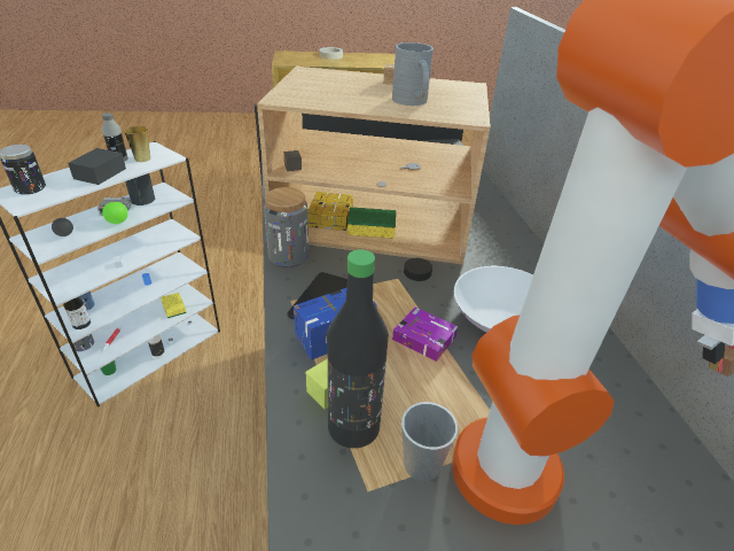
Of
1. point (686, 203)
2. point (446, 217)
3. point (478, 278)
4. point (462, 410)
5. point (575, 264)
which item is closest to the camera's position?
point (575, 264)

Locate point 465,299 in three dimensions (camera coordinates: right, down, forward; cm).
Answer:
(18.5, 4.4, 94.7)

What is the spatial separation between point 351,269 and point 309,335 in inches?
11.30

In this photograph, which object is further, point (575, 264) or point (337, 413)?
point (337, 413)

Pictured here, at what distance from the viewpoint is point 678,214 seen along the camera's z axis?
1.833 feet

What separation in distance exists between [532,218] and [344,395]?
947mm

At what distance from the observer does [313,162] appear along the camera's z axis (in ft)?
3.546

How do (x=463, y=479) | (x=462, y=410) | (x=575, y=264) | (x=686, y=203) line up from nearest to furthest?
1. (x=575, y=264)
2. (x=686, y=203)
3. (x=463, y=479)
4. (x=462, y=410)

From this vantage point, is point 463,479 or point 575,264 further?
point 463,479

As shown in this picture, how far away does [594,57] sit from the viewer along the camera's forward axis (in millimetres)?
361

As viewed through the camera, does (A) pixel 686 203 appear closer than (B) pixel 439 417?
Yes

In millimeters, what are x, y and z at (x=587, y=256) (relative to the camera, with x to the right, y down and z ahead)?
(186, -16, 424)

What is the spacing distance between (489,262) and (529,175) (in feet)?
1.445

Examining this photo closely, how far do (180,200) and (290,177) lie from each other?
86.6 cm

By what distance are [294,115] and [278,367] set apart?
2.007 ft

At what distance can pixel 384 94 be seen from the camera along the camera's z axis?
1.007 meters

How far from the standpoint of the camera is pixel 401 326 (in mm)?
870

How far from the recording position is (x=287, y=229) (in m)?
0.974

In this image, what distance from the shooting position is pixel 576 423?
529 mm

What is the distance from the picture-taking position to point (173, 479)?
5.189ft

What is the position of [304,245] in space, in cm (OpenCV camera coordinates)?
(-12.7, -6.2, 102.1)

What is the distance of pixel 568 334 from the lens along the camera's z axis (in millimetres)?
473

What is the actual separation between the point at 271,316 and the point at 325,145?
17.80 inches
